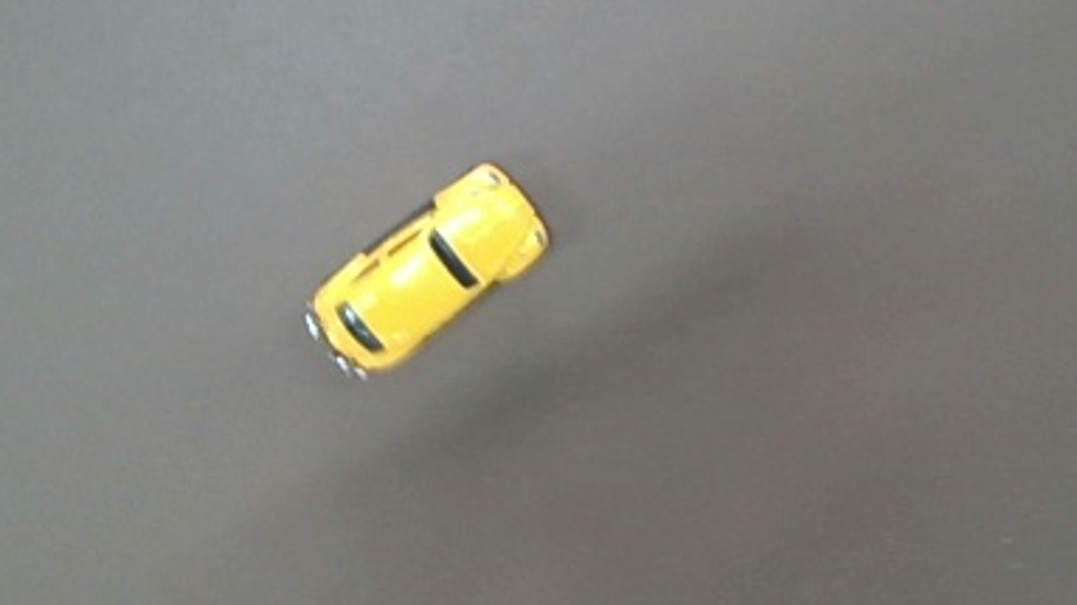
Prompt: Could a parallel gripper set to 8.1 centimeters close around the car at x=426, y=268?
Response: Yes

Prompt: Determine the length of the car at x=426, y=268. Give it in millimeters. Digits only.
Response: 110

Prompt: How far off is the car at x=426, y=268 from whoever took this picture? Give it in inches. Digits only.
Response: 18.0

